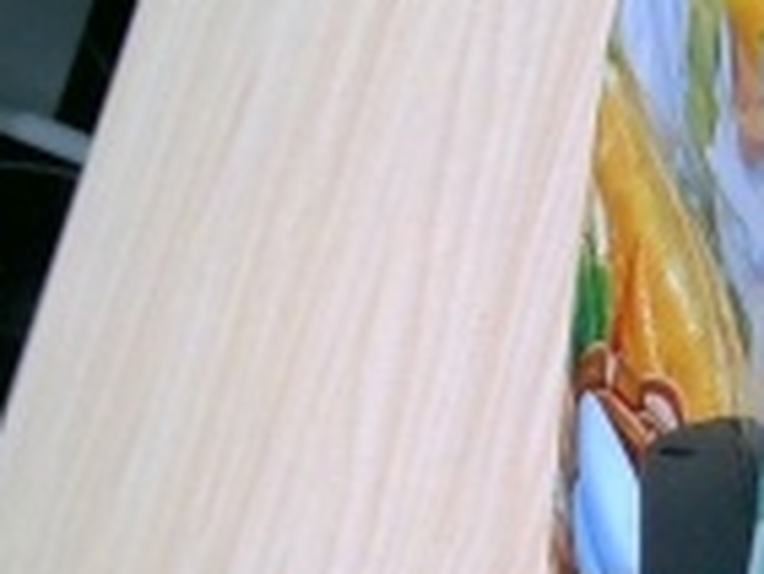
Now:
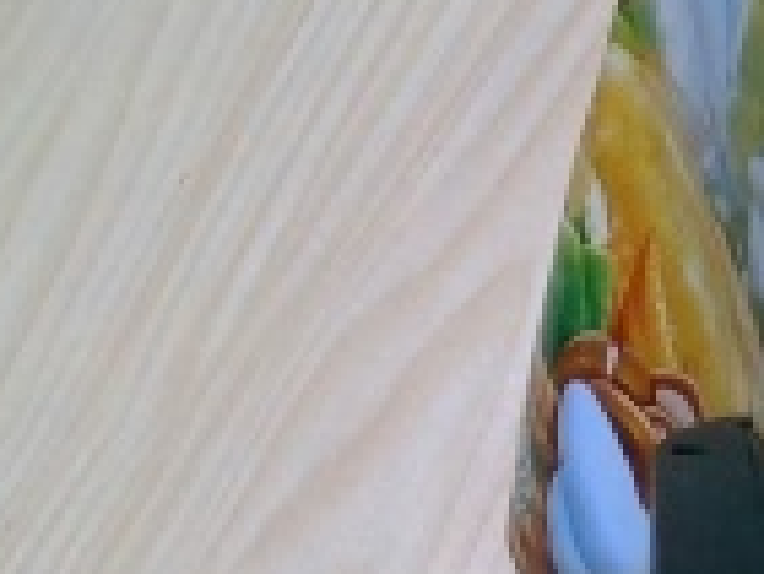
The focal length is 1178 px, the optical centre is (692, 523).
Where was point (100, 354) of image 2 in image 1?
[448, 471]
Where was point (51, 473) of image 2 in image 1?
[430, 573]
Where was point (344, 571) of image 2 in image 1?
out of view
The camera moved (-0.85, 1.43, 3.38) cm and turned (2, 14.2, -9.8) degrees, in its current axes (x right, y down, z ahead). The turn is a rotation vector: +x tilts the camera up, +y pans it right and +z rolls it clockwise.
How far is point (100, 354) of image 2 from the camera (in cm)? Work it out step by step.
Same point in image 1: (448, 471)
Lens distortion: small
Without the rotation = (448, 471) rotated by (-2, -14.2, 9.8) degrees = (133, 439)
Parallax in y = 439 - 354 = 85 px
Pixels from centre = 439 - 523 = -84 px
Depth = (focal length × move down - pixels from centre × move ahead) / parallax = (1178 × 1.43 - (-84) × 3.38) / 85 = (1684.54 - (-283.92)) / 85 = 1968.46 / 85 = 23.2 cm
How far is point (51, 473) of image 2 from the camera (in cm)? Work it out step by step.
Same point in image 1: (430, 573)
Lens distortion: small
Without the rotation = (430, 573) rotated by (-2, -14.2, 9.8) degrees = (90, 545)
Parallax in y = 545 - 473 = 72 px
Pixels from centre = 545 - 523 = 22 px
Depth = (focal length × move down - pixels from centre × move ahead) / parallax = (1178 × 1.43 - 22 × 3.38) / 72 = (1684.54 - 74.36) / 72 = 1610.18 / 72 = 22.4 cm
